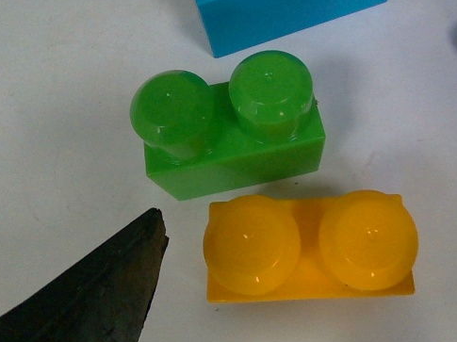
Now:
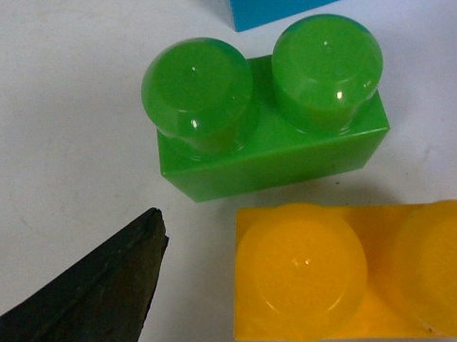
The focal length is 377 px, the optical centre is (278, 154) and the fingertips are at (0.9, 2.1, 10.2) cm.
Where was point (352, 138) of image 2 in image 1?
[298, 145]
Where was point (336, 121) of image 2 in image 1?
[282, 132]
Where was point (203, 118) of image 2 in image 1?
[177, 131]
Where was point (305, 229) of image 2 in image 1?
[252, 212]
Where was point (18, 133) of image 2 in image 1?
[31, 145]
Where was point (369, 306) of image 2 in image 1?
[307, 272]
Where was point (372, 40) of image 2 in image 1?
[305, 70]
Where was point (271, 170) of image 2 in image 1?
[237, 171]
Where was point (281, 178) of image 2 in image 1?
[247, 179]
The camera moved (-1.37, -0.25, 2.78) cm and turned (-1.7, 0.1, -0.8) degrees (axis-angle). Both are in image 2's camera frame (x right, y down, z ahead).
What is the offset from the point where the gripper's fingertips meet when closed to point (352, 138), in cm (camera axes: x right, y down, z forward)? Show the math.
Same point in image 1: (298, 145)
Lens distortion: small
With the camera's turn undone = (298, 145) rotated by (1.7, -0.1, 0.8) degrees = (298, 134)
Parallax in x = 298 − 352 = -54 px
Pixels from centre = 298 − 278 = 20 px
Depth = (focal length × move right − pixels from centre × move ahead) / parallax = (377 × (-1.37) − 20 × 2.78) / (-54) = (-516.49 − 55.6) / (-54) = -572.09 / (-54) = 10.6 cm
Right of the camera = (x − centre x) × depth / focal length = (352 − 278) × 10.6 / 377 = 2.1 cm
Down from the camera = (y − centre y) × depth / focal length = (138 − 154) × 10.6 / 377 = -0.4 cm
Offset = (right, down, depth) − fingertips = (2.1, -0.4, 10.6) − (0.9, 2.1, 10.2) = (1.2, -2.5, 0.4) cm
Between the fingers? no
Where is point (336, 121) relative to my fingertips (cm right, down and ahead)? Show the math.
Same point in image 1: (282, 132)
Lens distortion: small
With the camera's turn undone = (282, 132) rotated by (1.7, -0.1, 0.8) degrees = (282, 121)
Parallax in x = 282 − 336 = -54 px
Pixels from centre = 282 − 278 = 4 px
Depth = (focal length × move right − pixels from centre × move ahead) / parallax = (377 × (-1.37) − 4 × 2.78) / (-54) = (-516.49 − 11.12) / (-54) = -527.61 / (-54) = 9.8 cm
Right of the camera = (x − centre x) × depth / focal length = (336 − 278) × 9.8 / 377 = 1.5 cm
Down from the camera = (y − centre y) × depth / focal length = (121 − 154) × 9.8 / 377 = -0.9 cm
Offset = (right, down, depth) − fingertips = (1.5, -0.9, 9.8) − (0.9, 2.1, 10.2) = (0.6, -3.0, -0.4) cm
Between the fingers? no
